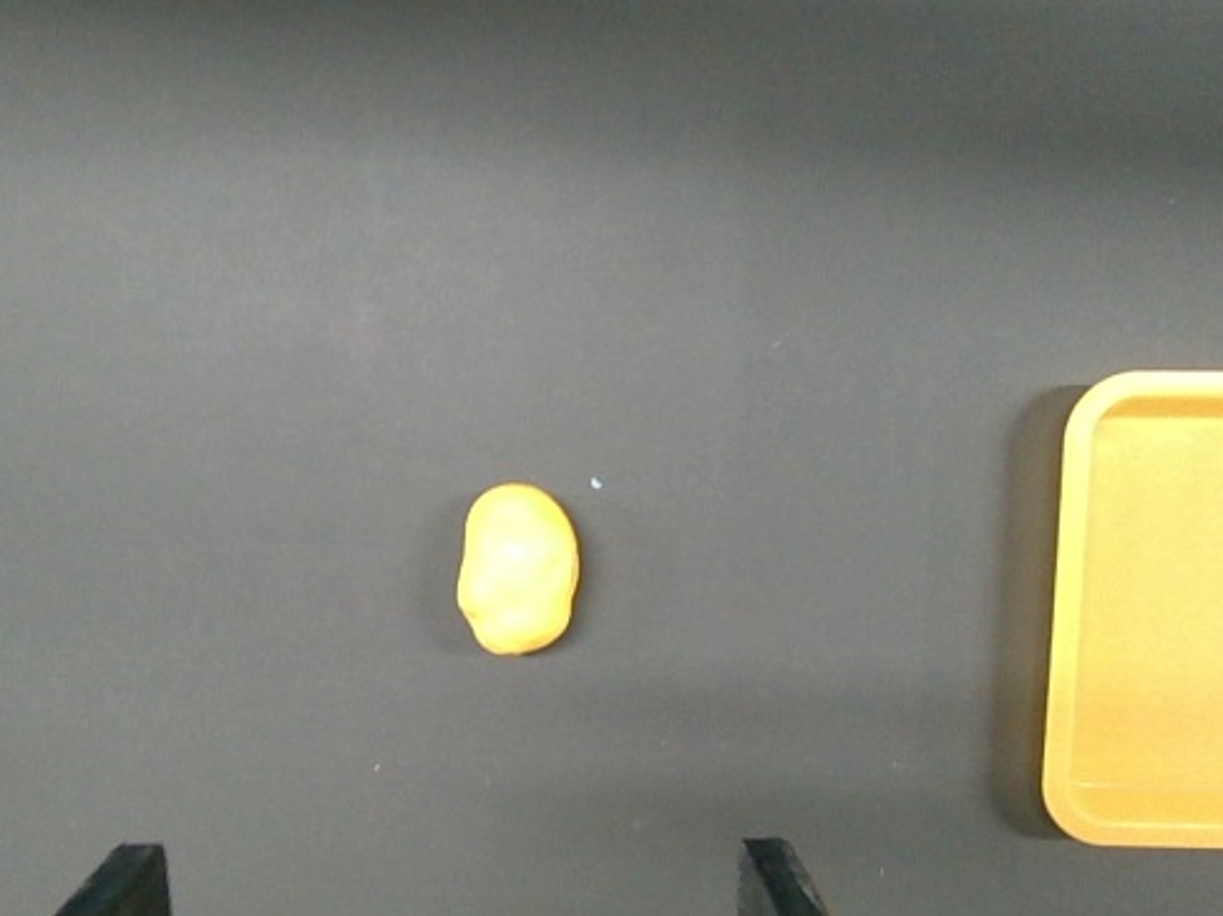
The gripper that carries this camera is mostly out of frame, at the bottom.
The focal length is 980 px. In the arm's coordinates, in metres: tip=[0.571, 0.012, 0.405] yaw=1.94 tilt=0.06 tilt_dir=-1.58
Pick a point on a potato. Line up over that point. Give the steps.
Potato: pixel (517, 569)
Going straight down, the gripper lands at: (537, 608)
Offset right in the image ≈ -0.011 m
Offset up in the image ≈ 0.020 m
Image right, in the arm's axes = (cos(yaw), sin(yaw)) = (cos(1.94), sin(1.94)) = (-0.361, 0.933)
Image up, in the arm's axes = (-sin(yaw), cos(yaw)) = (-0.933, -0.361)
Move = offset right · image right + offset up · image up = -0.011 · (-0.361, 0.933) + 0.020 · (-0.933, -0.361) = (-0.015, -0.017) m
Target = tip + move = (0.571, 0.012) + (-0.015, -0.017) = (0.556, -0.005) m
Length of the move = √((-0.015)² + (-0.017)²) = 0.023 m
Lined up already (within 0.02 m)? 0.023 ≥ 0.02, so no
